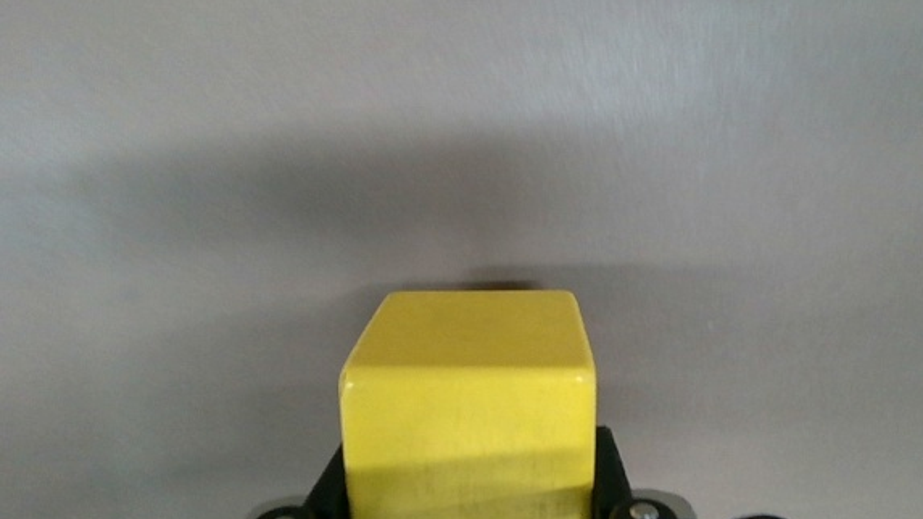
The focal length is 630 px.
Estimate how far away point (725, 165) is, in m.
0.179
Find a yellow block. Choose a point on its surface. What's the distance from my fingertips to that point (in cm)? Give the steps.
Where the fingertips would meet: at (478, 458), depth ≈ 16.4 cm
Yellow block: at (467, 386), depth ≈ 12.0 cm
Ahead = object depth − fingertip depth = 12.0 − 16.4 = -4.4 cm
Right of the fingertips ≈ 0.1 cm
Down from the fingertips ≈ -3.0 cm
Total distance = √(ahead² + right² + down²) = √((-4.4)² + 0.1² + (-3.0)²) = 5.3 cm
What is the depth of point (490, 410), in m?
0.121
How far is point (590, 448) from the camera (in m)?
0.124
